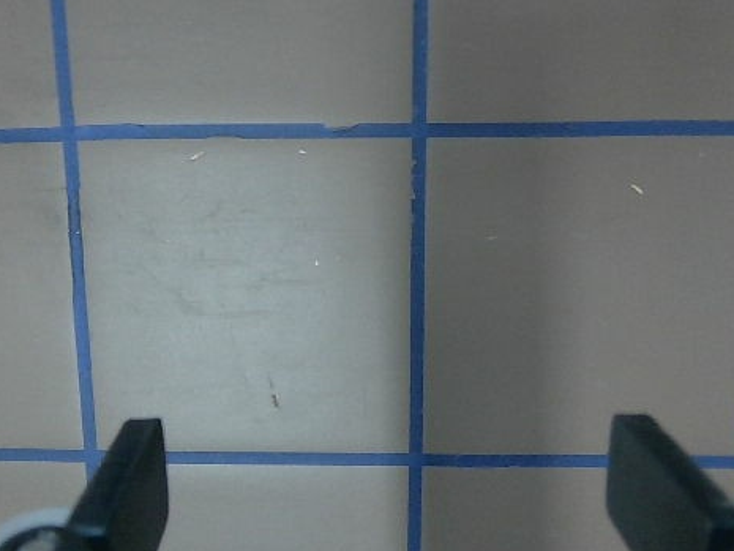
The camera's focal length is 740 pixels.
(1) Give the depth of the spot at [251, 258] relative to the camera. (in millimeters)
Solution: The spot at [251, 258] sits about 516 millimetres away.
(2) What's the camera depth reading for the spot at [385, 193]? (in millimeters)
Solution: The spot at [385, 193] sits about 508 millimetres away.
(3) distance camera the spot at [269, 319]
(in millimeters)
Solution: It's 525 millimetres away.
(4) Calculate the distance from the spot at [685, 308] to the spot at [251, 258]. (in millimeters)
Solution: Best guess: 305 millimetres.
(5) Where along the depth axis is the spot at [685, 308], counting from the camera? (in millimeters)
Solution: I'd say 526 millimetres.
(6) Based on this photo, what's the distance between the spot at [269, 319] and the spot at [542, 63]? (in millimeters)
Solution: ~256 millimetres
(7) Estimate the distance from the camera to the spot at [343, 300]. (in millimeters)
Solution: Approximately 523 millimetres.
